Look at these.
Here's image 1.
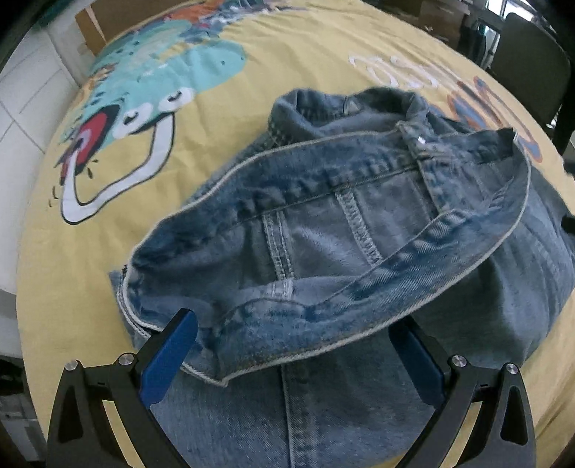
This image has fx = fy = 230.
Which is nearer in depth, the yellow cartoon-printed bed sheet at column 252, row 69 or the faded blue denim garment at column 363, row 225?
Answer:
the faded blue denim garment
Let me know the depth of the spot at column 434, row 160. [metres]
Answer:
0.157 metres
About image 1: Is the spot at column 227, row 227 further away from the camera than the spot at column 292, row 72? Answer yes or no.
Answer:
no
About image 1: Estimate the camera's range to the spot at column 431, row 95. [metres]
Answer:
0.237 metres
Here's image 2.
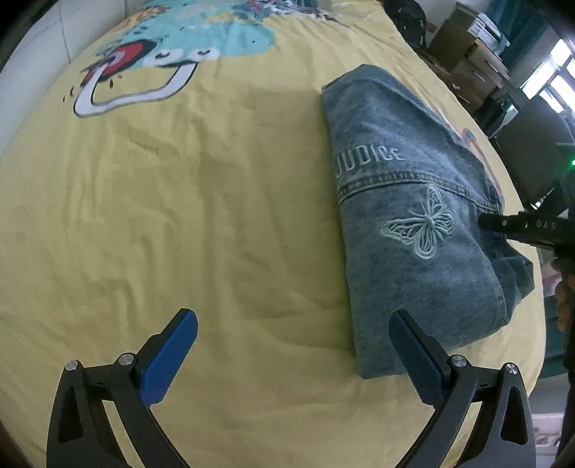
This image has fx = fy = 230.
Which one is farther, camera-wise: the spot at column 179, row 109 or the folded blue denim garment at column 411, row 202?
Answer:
the spot at column 179, row 109
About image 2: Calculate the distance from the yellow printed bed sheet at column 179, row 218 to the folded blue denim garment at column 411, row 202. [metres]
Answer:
0.192 metres
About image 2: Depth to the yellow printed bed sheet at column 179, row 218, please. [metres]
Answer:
0.179 metres
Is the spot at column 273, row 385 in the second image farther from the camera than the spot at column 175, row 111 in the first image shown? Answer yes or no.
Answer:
no
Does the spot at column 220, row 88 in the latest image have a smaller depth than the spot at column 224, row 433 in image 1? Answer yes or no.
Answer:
no
